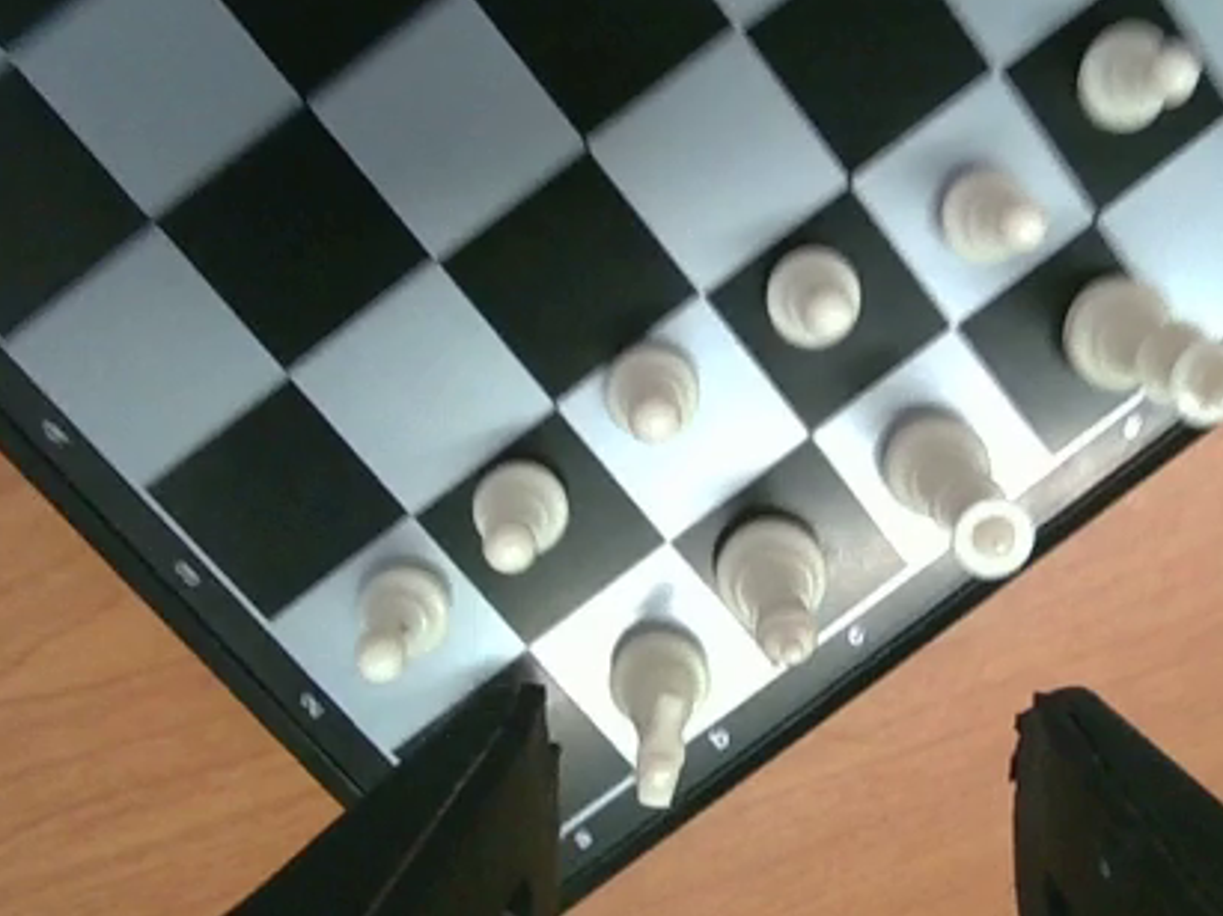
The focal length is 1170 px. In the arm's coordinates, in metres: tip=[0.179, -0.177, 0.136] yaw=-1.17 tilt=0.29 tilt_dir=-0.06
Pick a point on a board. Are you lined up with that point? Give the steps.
Board: pixel (370, 22)
Going straight down, the gripper lands at: (707, 430)
Error right in the image ~ -0.052 m
Error up in the image ~ 0.069 m
Image right, in the arm's axes = (cos(yaw), sin(yaw)) = (cos(-1.17), sin(-1.17)) = (0.390, -0.921)
Image up, in the arm's axes = (-sin(yaw), cos(yaw)) = (0.921, 0.390)
Move = error right * image right + error up * image up = -0.052 * (0.390, -0.921) + 0.069 * (0.921, 0.390) = (0.043, 0.075) m
Goal = tip + move = (0.179, -0.177) + (0.043, 0.075) = (0.222, -0.102) m
Length of the move = sqrt(0.043**2 + 0.075**2) = 0.086 m
Lined up (within 0.02 m)? 0.086 >= 0.02, so no
